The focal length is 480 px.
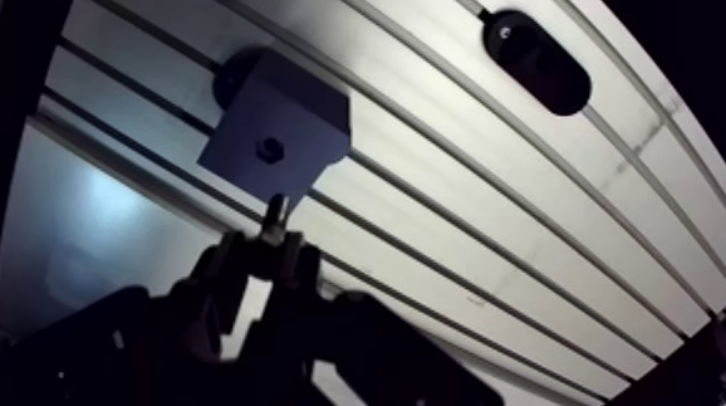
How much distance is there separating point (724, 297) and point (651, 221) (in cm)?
22.4

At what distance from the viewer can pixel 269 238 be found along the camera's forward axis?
178 millimetres

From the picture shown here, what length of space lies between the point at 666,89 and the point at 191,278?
404 mm

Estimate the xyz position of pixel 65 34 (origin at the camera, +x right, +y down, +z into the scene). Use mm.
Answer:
(-241, -138, 320)

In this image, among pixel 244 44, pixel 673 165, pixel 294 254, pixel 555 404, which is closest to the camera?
pixel 294 254

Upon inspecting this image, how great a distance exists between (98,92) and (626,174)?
0.472 meters

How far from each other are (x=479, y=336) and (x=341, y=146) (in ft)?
1.033

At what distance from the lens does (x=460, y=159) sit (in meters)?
0.399

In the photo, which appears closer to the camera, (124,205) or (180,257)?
(124,205)

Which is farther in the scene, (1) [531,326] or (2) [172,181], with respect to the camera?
(1) [531,326]

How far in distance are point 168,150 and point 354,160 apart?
157 millimetres

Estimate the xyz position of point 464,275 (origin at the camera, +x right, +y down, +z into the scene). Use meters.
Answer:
(0.098, 0.071, 0.458)

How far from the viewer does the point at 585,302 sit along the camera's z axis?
0.484 meters

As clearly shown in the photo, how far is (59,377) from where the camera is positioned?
9.7cm

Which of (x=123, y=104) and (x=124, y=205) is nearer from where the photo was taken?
(x=123, y=104)

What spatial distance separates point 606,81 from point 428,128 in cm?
15.6

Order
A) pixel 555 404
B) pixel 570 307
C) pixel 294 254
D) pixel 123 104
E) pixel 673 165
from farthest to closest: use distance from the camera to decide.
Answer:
pixel 555 404, pixel 570 307, pixel 673 165, pixel 123 104, pixel 294 254

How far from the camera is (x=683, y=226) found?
1.420 feet

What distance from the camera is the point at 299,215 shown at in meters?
0.419

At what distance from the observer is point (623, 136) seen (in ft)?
1.242

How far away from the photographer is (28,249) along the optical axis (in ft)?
1.385

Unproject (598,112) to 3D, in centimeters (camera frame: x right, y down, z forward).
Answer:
(19.9, -7.6, 36.7)

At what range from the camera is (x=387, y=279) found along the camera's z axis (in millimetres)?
458
